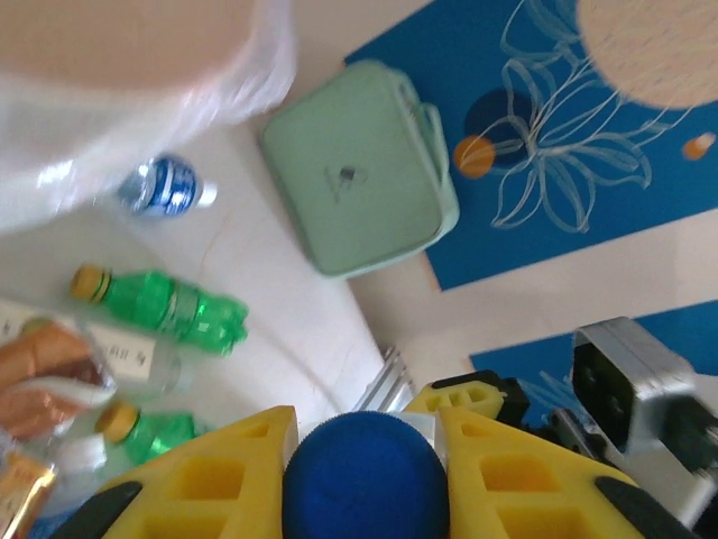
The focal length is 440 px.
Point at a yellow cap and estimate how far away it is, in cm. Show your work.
Location: (116, 423)
Edges: (103, 411), (130, 429)
Apparent size = sqrt((130 - 103)^2 + (429 - 411)^2) = 32 px
Physical size: about 2.6 cm
Depth = focal length * physical size / apparent size = 440 * 2.6 / 32 = 35.8 cm
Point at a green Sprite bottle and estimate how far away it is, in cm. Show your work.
Location: (150, 300)
Edges: (76, 272), (246, 334)
Apparent size = sqrt((246 - 76)^2 + (334 - 272)^2) = 181 px
Physical size: about 16.1 cm
Depth = focal length * physical size / apparent size = 440 * 16.1 / 181 = 39.1 cm
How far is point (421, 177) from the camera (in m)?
0.57
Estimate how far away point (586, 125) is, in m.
0.60
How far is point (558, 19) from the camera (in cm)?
57.6
